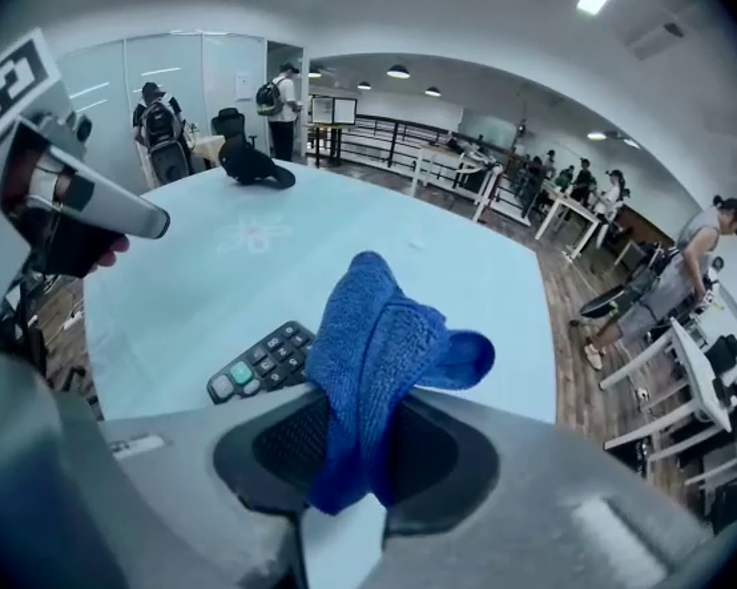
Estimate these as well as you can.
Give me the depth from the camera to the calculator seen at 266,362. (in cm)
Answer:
17.8 cm
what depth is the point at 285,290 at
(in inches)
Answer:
10.4 in
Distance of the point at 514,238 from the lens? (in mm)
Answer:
2316 mm
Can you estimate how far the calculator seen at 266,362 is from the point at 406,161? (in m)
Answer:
4.280 m
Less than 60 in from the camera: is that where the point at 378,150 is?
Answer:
no
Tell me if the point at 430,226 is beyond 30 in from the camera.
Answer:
no
